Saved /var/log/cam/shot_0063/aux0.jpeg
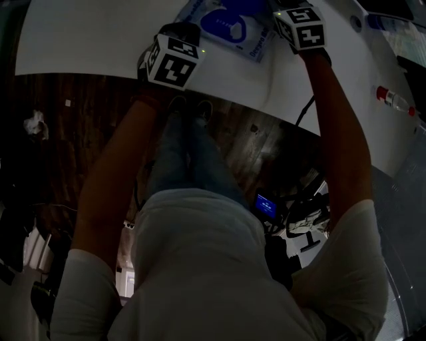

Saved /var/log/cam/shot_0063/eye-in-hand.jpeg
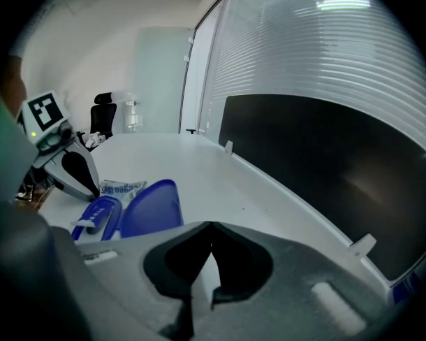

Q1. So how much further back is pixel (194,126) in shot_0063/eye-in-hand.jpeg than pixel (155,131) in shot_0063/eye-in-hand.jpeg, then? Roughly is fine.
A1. ~34 cm.

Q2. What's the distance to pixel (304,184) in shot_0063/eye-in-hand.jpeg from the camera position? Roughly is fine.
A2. ~20 cm.

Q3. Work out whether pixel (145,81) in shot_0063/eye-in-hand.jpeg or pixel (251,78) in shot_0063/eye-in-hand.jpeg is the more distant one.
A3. Pixel (145,81) in shot_0063/eye-in-hand.jpeg.

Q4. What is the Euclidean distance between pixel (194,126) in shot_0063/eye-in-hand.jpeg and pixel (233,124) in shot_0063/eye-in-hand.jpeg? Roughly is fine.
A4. ~155 cm.

